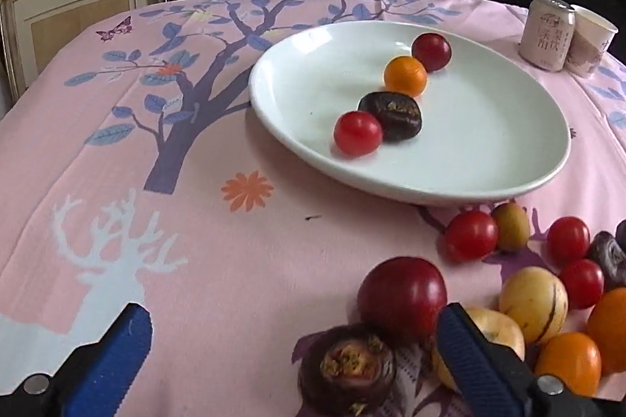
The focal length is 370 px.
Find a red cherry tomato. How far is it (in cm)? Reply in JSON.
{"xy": [356, 130], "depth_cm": 22.3}
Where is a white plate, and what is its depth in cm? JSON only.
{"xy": [494, 138], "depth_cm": 26.0}
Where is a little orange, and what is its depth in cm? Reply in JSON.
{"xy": [406, 76], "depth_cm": 27.4}
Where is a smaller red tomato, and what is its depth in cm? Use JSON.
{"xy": [584, 279], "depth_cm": 15.5}
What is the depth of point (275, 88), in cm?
27.9
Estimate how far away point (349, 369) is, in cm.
14.1
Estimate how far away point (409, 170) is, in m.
0.23
